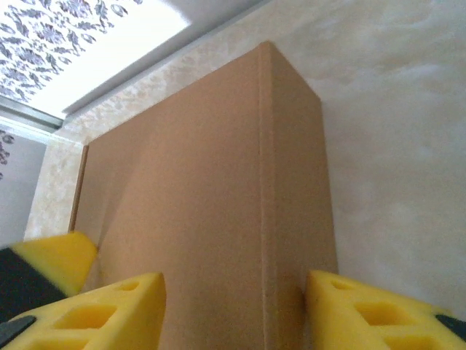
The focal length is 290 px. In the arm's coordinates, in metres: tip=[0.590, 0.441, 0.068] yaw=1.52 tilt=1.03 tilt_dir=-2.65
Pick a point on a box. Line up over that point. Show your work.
Box: pixel (197, 181)
Spot straight below the gripper: (235, 286)
Error right in the image ≈ -0.013 m
Error up in the image ≈ 0.037 m
Image right, in the arm's axes = (cos(yaw), sin(yaw)) = (cos(1.52), sin(1.52)) = (0.051, 0.999)
Image up, in the arm's axes = (-sin(yaw), cos(yaw)) = (-0.999, 0.051)
Move = error right × image right + error up × image up = -0.013 × (0.051, 0.999) + 0.037 × (-0.999, 0.051) = (-0.038, -0.011) m
New position = tip + move = (0.590, 0.441) + (-0.038, -0.011) = (0.552, 0.430) m
Distance to move = √((-0.038)² + (-0.011)²) = 0.040 m
Lined up before moving (within 0.02 m)? 0.040 ≥ 0.02, so no
